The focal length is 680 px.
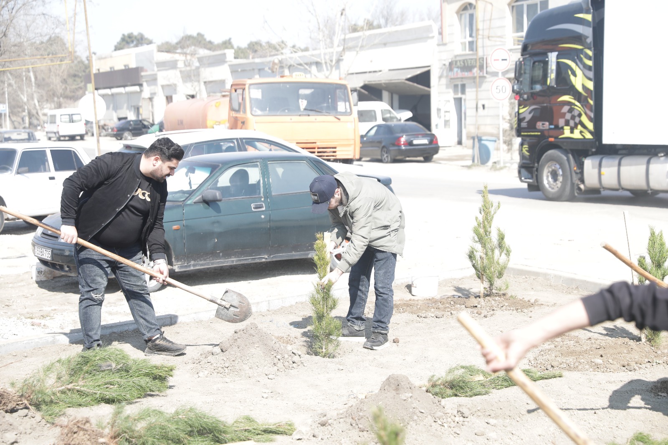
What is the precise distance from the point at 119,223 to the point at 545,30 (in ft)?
41.3

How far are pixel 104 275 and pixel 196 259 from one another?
245 cm

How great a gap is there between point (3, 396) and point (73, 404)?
0.45m

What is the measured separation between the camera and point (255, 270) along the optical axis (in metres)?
9.50

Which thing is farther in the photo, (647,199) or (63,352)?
(647,199)

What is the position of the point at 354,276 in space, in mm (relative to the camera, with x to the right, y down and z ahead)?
(188, 497, 6332)

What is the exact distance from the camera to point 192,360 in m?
5.70

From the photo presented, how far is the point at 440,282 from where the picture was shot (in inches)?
333

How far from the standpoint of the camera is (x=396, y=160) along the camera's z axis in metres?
28.7

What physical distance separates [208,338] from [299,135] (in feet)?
35.8

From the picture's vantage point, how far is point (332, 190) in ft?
18.1

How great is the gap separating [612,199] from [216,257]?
1094cm

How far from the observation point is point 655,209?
45.0 feet

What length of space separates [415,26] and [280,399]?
34.9m

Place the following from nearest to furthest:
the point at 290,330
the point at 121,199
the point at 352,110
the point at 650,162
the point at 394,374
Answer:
the point at 394,374, the point at 121,199, the point at 290,330, the point at 650,162, the point at 352,110

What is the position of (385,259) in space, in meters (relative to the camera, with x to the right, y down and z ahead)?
(0.45, 0.33, 6.02)

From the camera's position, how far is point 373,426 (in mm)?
3809

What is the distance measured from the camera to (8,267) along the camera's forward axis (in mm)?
10062

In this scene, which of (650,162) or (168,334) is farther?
(650,162)

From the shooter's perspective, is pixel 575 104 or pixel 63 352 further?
pixel 575 104

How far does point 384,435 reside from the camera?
76.9 inches

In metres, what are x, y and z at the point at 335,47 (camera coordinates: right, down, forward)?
(0.08, -9.08, 35.41)

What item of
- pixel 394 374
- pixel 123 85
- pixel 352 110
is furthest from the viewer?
pixel 123 85
